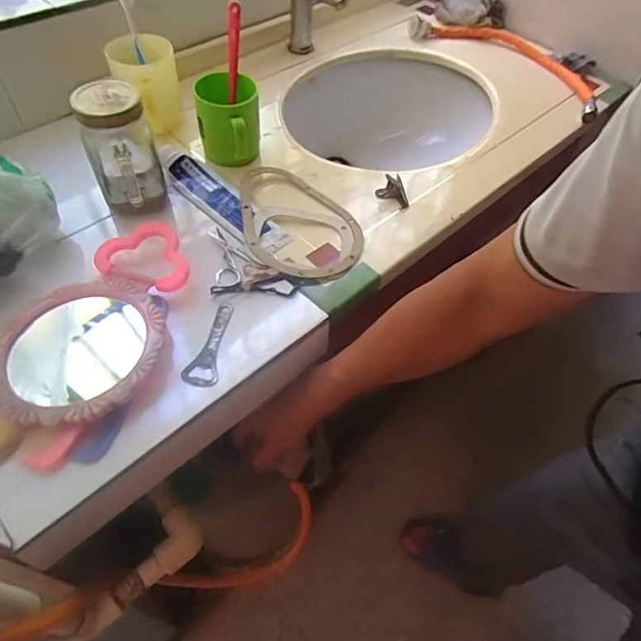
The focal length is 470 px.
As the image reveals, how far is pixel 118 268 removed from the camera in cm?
53.7

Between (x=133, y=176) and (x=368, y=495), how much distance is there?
0.945 m

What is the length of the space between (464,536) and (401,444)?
322 mm

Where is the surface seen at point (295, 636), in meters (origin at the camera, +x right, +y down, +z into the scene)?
(-0.056, 0.714, 1.005)

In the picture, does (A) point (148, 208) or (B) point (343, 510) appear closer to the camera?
(A) point (148, 208)

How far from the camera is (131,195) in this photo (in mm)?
569

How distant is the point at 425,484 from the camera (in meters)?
1.208

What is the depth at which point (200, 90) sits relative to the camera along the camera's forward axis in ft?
2.097

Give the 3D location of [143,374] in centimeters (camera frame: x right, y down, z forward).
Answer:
(-16.7, 5.2, 44.0)

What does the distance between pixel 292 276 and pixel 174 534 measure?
315 millimetres

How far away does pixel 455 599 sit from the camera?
1061 millimetres

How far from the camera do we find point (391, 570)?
1105mm

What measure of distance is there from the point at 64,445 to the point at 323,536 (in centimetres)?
88.0

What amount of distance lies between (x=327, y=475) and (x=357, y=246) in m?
0.770

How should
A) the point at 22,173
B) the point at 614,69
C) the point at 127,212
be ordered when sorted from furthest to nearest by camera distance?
1. the point at 614,69
2. the point at 127,212
3. the point at 22,173

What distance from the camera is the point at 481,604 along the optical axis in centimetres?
104.8

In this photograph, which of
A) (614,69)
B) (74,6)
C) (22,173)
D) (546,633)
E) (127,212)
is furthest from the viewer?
(546,633)

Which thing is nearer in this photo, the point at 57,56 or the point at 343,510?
the point at 57,56

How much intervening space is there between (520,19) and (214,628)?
4.719ft

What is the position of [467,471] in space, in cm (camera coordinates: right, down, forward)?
(39.0, 40.2, 121.3)

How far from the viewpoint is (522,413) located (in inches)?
47.68

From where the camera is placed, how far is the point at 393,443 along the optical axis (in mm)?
1233

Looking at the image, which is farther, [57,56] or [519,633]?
[519,633]
